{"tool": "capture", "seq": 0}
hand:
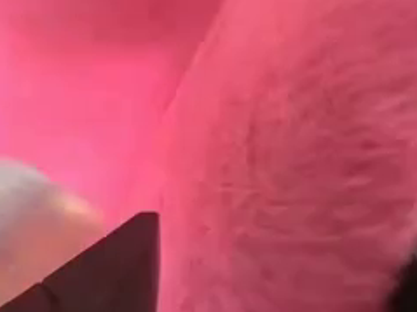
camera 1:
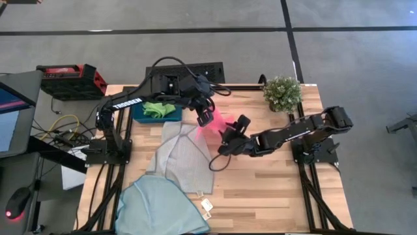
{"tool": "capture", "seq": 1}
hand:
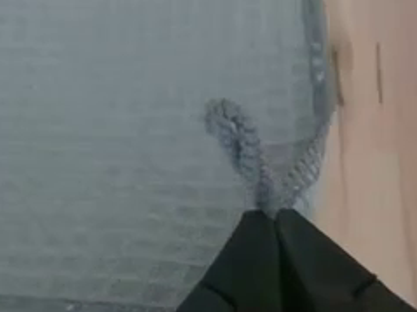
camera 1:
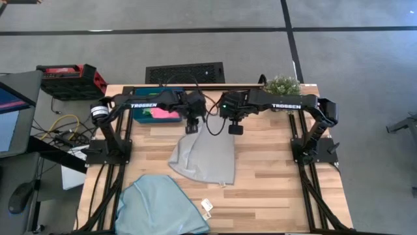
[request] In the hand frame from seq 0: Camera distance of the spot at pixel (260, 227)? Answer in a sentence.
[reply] It's roughly 90 mm from the lens.
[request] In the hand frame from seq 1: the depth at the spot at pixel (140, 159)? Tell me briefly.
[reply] Around 226 mm.
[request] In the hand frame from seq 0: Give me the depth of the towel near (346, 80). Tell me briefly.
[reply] 79 mm.
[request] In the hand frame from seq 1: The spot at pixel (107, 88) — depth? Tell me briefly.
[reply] 222 mm from the camera.
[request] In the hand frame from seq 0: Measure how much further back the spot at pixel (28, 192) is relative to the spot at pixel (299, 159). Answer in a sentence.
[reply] The spot at pixel (28, 192) is farther by 185 mm.
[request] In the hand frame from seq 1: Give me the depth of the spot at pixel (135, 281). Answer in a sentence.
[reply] I'd say 228 mm.
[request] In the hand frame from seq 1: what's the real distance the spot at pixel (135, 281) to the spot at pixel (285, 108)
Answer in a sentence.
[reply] That's roughly 93 mm.
